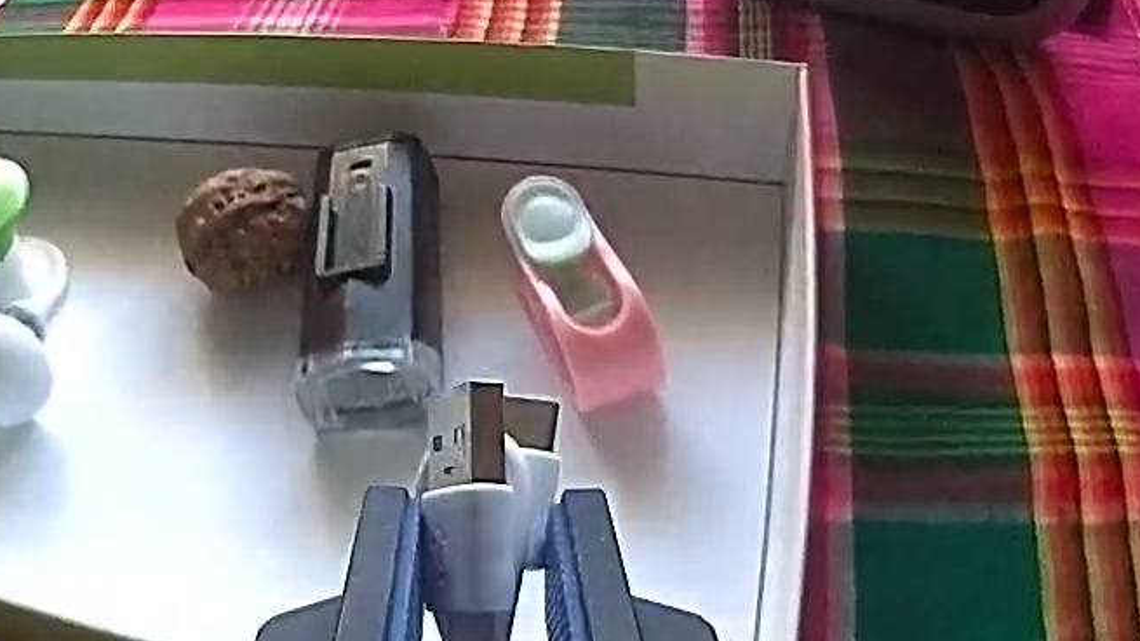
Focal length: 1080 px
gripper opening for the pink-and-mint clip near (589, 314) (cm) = 2.0
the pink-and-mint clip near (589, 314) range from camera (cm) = 20.3
